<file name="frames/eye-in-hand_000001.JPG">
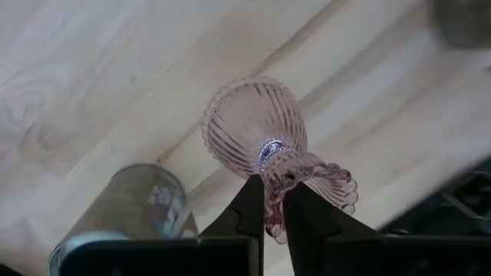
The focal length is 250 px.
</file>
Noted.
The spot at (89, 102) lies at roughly 0.218 metres from the camera.
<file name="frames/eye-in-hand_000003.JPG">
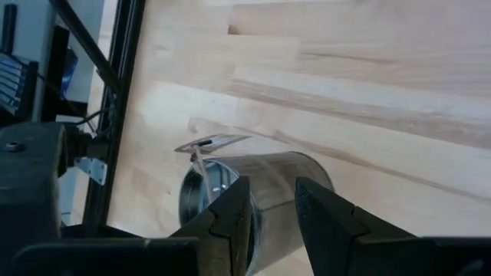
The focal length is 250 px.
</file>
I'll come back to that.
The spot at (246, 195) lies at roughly 0.086 metres from the camera.
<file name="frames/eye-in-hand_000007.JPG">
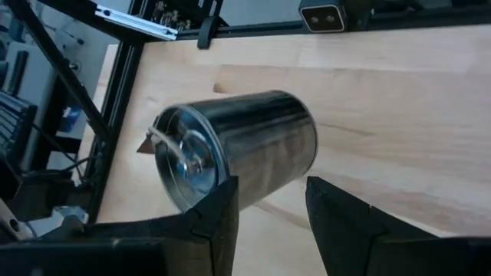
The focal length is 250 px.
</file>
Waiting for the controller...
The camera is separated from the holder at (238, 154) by 0.132 metres.
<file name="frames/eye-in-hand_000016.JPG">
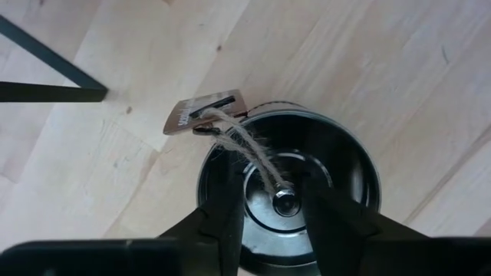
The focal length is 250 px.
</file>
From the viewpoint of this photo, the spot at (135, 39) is 0.170 metres away.
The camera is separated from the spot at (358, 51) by 0.157 metres.
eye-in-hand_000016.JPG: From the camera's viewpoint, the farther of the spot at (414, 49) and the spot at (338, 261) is the spot at (414, 49).
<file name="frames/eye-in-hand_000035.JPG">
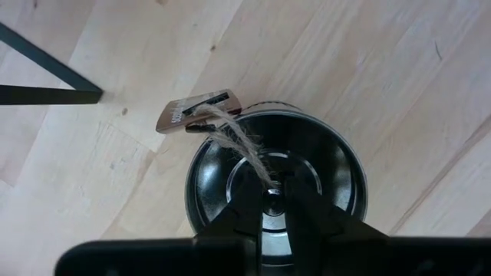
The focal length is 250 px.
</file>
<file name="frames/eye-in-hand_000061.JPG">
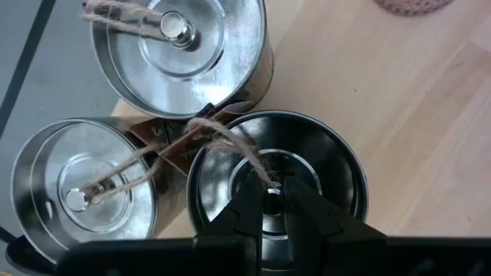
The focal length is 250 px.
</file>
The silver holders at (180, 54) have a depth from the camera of 0.112 metres.
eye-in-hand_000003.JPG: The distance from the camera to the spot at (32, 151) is 0.085 metres.
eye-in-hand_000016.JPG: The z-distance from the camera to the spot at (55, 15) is 0.171 metres.
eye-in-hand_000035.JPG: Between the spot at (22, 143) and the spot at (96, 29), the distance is 0.116 metres.
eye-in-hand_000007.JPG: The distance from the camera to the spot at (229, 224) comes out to 0.081 metres.
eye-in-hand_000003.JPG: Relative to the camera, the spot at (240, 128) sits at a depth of 0.374 metres.
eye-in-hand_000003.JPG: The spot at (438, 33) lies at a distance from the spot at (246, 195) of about 0.274 metres.
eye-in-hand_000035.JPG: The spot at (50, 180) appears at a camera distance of 0.207 metres.
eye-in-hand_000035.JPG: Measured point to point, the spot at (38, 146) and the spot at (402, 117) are 0.277 metres apart.
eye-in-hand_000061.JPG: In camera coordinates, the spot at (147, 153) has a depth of 0.116 metres.
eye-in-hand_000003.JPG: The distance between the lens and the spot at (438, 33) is 0.242 metres.
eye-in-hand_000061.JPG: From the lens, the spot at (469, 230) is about 0.309 metres away.
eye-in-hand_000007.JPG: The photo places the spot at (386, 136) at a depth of 0.243 metres.
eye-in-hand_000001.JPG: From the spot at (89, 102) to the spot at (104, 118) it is 0.018 metres.
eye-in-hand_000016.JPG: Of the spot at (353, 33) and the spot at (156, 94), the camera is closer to the spot at (353, 33).
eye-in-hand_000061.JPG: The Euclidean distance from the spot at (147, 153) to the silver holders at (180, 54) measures 0.048 metres.
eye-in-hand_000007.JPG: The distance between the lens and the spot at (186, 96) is 0.437 metres.
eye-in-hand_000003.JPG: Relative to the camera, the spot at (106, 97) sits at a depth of 0.561 metres.
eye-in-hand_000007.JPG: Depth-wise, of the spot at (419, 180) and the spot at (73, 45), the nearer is the spot at (419, 180).
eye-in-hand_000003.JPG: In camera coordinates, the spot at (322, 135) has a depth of 0.304 metres.
